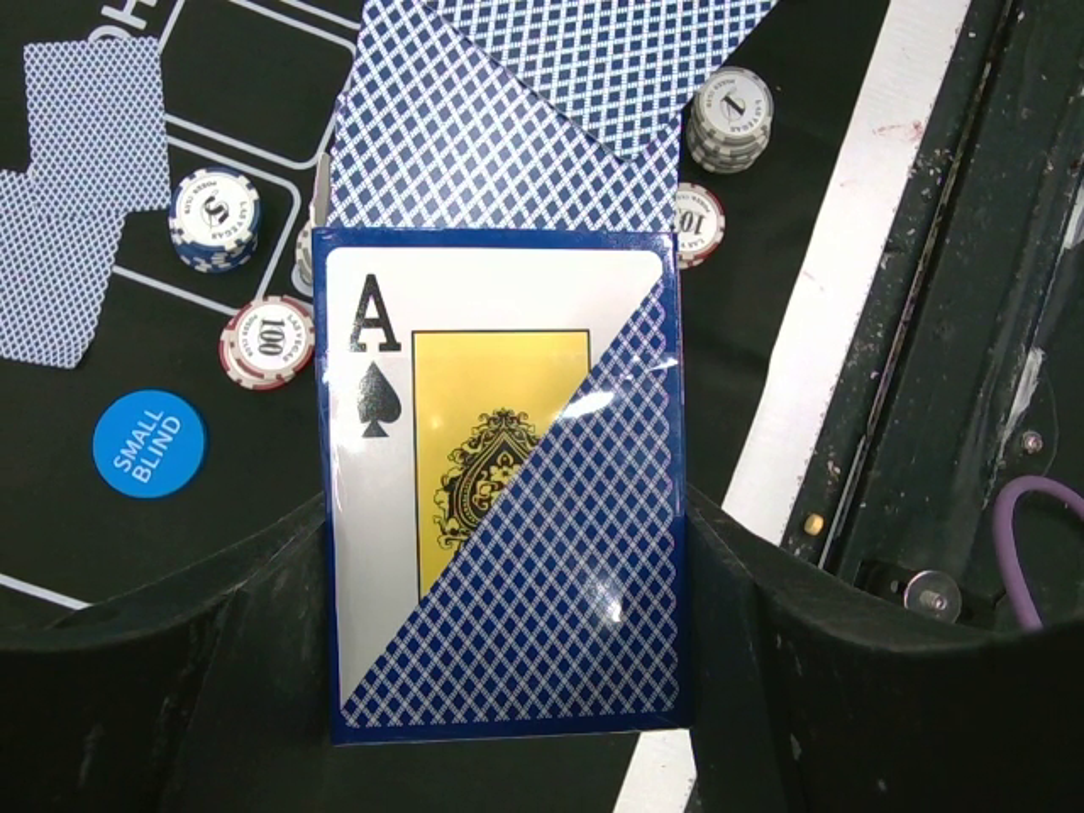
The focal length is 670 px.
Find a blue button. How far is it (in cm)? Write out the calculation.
Location: (148, 436)
Edge pixels: (94, 443), (204, 443)
Size in pixels = 204 − 94 = 110 px
Real size ≈ 5.1 cm
Distance from the camera = focal length × real size / size in pixels = 670 × 5.1 / 110 = 31.1 cm
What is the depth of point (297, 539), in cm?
10.3
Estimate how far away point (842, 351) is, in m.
0.341
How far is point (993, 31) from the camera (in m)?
0.362
